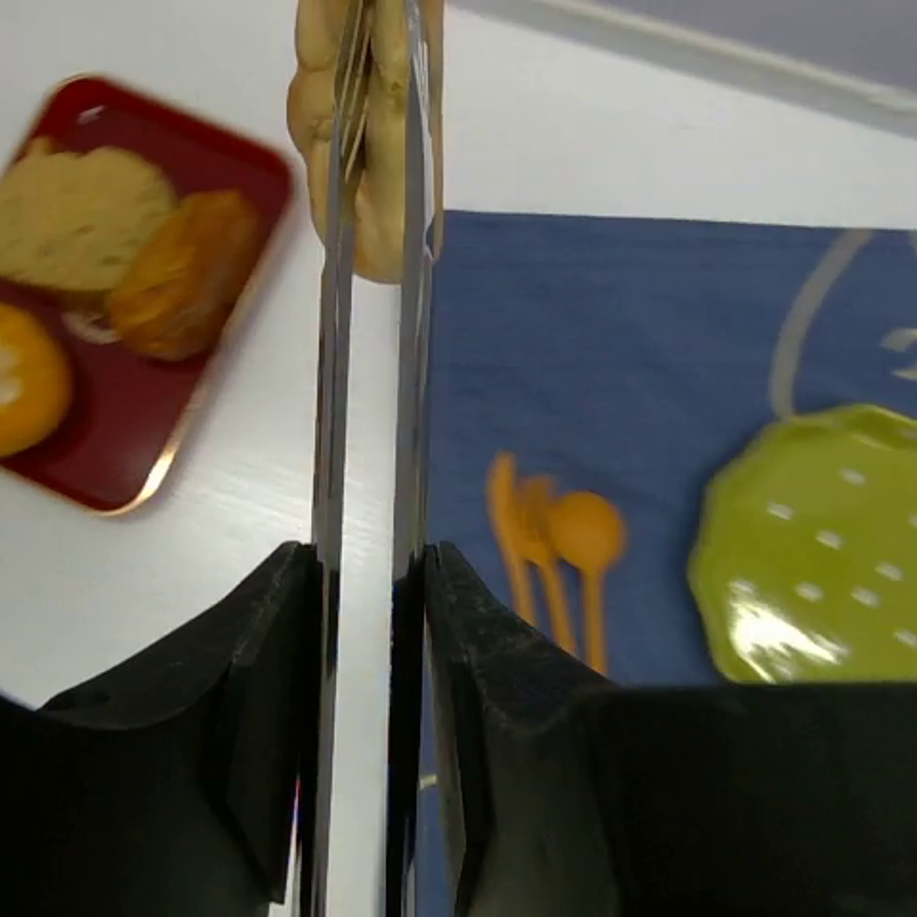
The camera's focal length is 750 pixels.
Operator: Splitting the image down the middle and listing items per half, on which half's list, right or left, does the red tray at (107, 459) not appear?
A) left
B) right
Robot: B)
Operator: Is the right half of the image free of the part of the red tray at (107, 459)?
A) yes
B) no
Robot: A)
